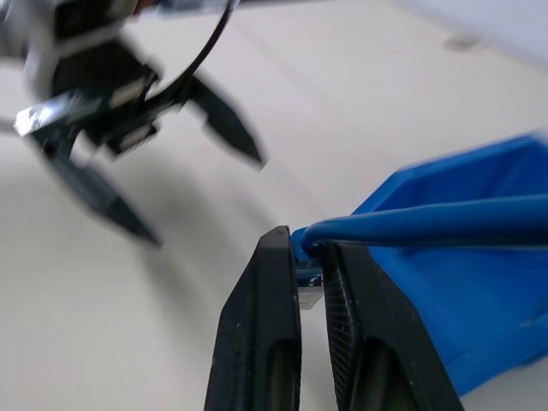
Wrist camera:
If you stretched a string from the spot at pixel (137, 134) straight to the spot at pixel (65, 41), how long would it be? No need to be exact.
58 mm
Depth to the spot at pixel (76, 112), please. No need to be exact.
169 mm
Which is closer to the camera if you compare the spot at pixel (254, 266) and the spot at pixel (137, 134)?
the spot at pixel (254, 266)
Range to the spot at pixel (65, 41)? No need to be exact.
163 mm
Of the spot at pixel (181, 187) and the spot at pixel (145, 126), which one is farther from the camera?
the spot at pixel (181, 187)
